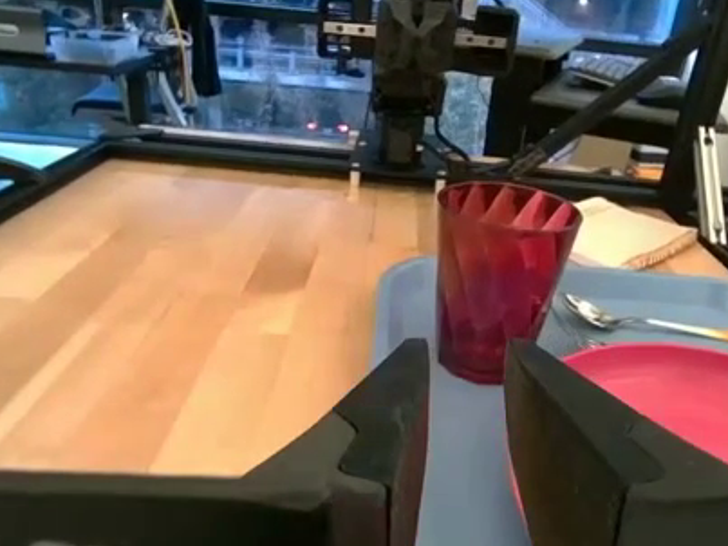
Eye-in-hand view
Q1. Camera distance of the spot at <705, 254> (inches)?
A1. roughly 24.2 inches

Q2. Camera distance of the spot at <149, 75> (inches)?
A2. roughly 90.0 inches

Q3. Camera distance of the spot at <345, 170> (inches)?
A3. roughly 29.6 inches

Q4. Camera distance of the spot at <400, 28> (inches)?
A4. roughly 21.3 inches

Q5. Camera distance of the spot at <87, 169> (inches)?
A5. roughly 27.6 inches

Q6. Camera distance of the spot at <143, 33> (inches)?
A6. roughly 89.5 inches

